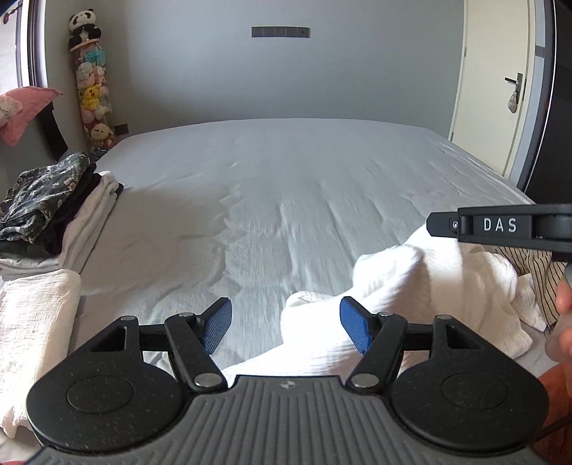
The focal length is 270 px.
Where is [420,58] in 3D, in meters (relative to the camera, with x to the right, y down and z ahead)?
(1.161, -1.567, 1.712)

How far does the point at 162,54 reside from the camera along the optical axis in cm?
149.2

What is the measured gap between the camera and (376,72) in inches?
70.45

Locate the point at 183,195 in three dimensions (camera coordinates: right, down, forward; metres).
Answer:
(-0.256, -0.106, 0.617)

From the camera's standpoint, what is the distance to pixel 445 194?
2.203ft

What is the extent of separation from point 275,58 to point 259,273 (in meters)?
1.88

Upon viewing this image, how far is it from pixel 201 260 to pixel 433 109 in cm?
251.3

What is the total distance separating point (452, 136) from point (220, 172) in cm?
249.2

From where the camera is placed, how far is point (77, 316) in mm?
323

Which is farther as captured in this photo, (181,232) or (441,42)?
(441,42)

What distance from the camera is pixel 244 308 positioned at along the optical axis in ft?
1.20

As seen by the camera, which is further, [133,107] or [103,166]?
[133,107]

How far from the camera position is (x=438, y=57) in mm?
1701

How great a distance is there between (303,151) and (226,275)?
57.7cm

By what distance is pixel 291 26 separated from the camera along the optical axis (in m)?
1.52

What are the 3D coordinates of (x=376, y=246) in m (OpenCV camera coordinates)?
(0.168, 0.016, 0.480)

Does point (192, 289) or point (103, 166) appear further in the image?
point (103, 166)

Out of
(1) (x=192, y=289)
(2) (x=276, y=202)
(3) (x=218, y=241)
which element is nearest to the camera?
(1) (x=192, y=289)

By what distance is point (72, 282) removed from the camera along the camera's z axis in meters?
0.32

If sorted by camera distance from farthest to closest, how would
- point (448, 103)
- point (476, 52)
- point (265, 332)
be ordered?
point (448, 103), point (476, 52), point (265, 332)

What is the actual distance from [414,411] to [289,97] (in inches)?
84.20

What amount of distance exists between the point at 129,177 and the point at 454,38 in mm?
2776

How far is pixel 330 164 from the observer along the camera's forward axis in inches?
30.44
